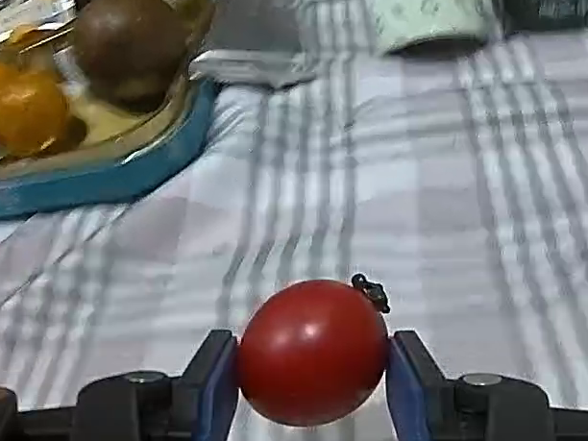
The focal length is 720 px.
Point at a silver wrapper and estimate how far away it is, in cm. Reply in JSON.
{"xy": [257, 37], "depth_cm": 39.9}
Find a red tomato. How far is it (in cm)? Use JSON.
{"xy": [314, 352], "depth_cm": 13.2}
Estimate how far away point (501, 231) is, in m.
0.268
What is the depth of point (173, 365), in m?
0.240
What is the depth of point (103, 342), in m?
0.255
